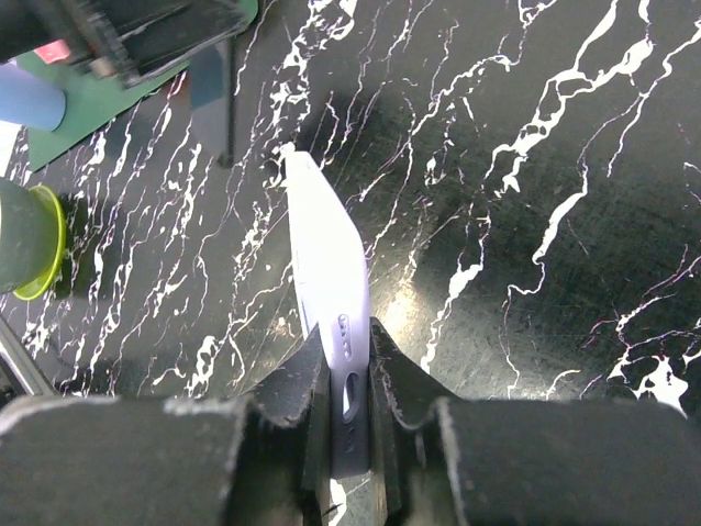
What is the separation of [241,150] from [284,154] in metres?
0.053

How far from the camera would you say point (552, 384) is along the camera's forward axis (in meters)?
0.249

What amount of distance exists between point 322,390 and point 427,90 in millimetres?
276

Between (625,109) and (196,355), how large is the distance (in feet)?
1.273

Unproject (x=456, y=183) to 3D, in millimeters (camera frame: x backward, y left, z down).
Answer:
(-292, -72, -54)

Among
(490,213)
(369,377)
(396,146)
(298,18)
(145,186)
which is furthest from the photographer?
(145,186)

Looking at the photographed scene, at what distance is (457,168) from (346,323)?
0.224 meters

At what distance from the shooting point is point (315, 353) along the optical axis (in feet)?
0.352

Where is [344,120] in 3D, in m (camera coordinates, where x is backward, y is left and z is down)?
(-0.346, 0.005, -0.114)

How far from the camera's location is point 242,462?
0.039 metres

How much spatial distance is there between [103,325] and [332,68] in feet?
1.245

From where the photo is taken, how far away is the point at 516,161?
0.273 meters

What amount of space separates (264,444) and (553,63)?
0.980ft

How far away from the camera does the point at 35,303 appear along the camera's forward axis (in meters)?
0.581

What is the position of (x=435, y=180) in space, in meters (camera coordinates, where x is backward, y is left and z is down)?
(-0.301, -0.059, -0.057)

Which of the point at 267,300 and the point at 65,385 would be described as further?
the point at 65,385

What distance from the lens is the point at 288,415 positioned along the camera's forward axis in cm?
6.9

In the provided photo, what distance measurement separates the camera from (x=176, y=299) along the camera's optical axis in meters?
0.431

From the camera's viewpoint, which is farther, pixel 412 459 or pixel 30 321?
pixel 30 321

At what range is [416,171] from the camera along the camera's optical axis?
308 millimetres

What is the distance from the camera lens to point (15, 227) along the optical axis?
0.495 m

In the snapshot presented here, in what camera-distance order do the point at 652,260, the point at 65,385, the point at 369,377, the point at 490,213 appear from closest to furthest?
1. the point at 369,377
2. the point at 652,260
3. the point at 490,213
4. the point at 65,385

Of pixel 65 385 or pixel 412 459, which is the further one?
pixel 65 385
